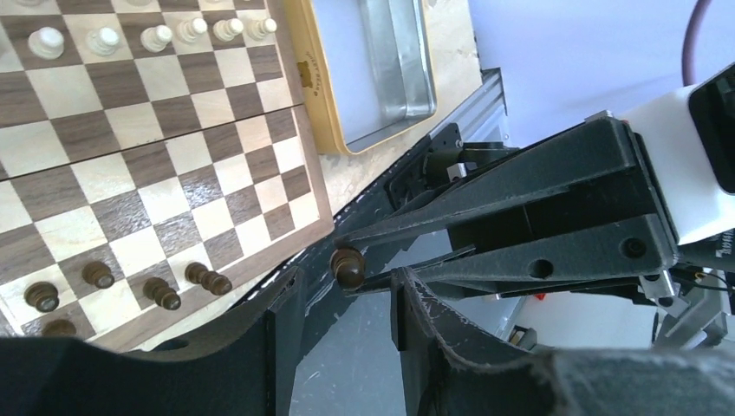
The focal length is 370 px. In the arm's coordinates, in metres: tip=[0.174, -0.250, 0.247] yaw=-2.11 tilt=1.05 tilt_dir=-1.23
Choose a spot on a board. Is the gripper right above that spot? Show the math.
Board: at (159, 188)
Spot straight below the gripper: (350, 273)
Gap right in the picture: about -0.001 m
Gap up in the picture: about 0.029 m
Picture right, in the arm's axes = (cos(yaw), sin(yaw)) = (cos(-2.11), sin(-2.11)) = (-0.513, -0.858)
Picture up, in the arm's axes = (-sin(yaw), cos(yaw)) = (0.858, -0.513)
Move = gap right * picture right + gap up * picture up = -0.001 * (-0.513, -0.858) + 0.029 * (0.858, -0.513) = (0.025, -0.014) m
Goal = tip + move = (0.174, -0.250) + (0.025, -0.014) = (0.199, -0.264) m
Length of the move = sqrt(0.025^2 + (-0.014)^2) = 0.029 m
Lined up (within 0.02 m)? 0.029 >= 0.02, so no
